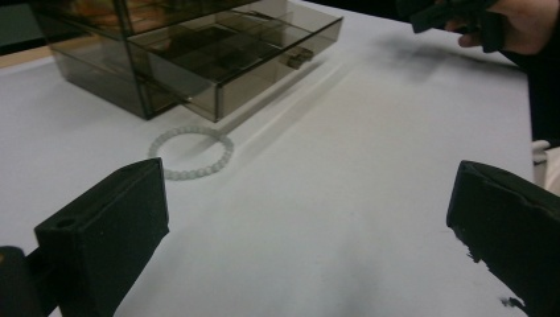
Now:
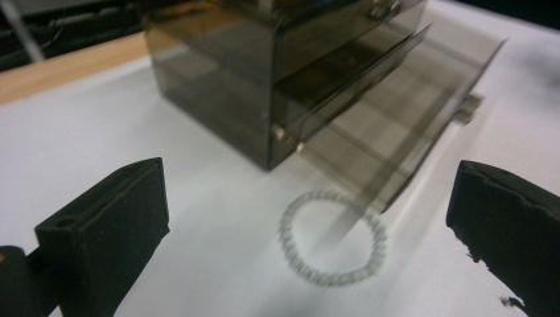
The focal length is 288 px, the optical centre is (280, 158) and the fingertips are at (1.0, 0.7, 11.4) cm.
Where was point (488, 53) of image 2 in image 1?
[326, 23]
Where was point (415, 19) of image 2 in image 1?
[280, 10]
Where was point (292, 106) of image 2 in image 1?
[151, 55]
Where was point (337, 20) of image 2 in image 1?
out of view
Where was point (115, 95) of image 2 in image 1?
[20, 80]
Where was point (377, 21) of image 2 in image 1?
[230, 4]
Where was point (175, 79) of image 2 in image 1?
[70, 62]
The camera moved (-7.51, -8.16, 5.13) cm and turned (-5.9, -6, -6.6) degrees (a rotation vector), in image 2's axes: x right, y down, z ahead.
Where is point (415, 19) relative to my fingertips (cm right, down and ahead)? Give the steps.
Same point in image 1: (280, 10)
Lens distortion: small
Without the rotation = (280, 10) rotated by (5.9, 6, 6.6) degrees = (331, -28)
Shift in x = 331 - 415 = -84 px
Pixels from centre = 331 - 280 = 51 px
Depth = (focal length * move right - pixels from centre * move ahead) / shift = (288 * (-7.51) - 51 * 5.13) / (-84) = (-2162.88 - 261.63) / (-84) = -2424.51 / (-84) = 28.9 cm
Right of the camera ~ 13.7 cm
Down from the camera ~ -14.1 cm
Offset = (right, down, depth) - fingertips = (13.7, -14.1, 28.9) - (1.0, 0.7, 11.4) = (12.7, -14.8, 17.5) cm
Between the fingers? no
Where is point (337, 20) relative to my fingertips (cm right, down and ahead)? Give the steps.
Same point in image 1: out of view, so can't triangulate
Depth ~ 17.6 cm
Right of the camera = (x - centre x) * depth / focal length = (337 - 280) * 17.6 / 288 = 3.5 cm
Down from the camera = (y - centre y) * depth / focal length = (20 - 158) * 17.6 / 288 = -8.4 cm
Offset = (right, down, depth) - fingertips = (3.5, -8.4, 17.6) - (1.0, 0.7, 11.4) = (2.5, -9.1, 6.2) cm
Between the fingers? no
